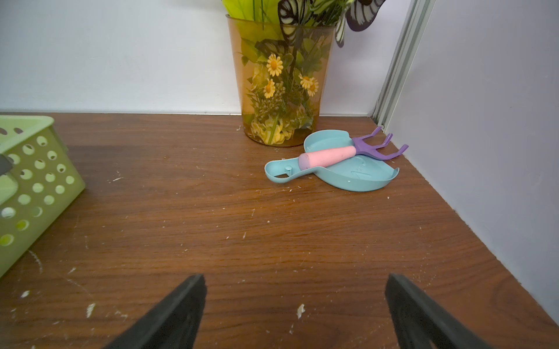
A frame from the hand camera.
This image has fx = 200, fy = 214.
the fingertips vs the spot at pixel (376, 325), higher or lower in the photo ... higher
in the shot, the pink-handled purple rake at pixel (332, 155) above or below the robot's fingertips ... above
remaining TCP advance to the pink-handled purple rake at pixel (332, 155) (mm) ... 212
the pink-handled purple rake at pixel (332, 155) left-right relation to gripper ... right
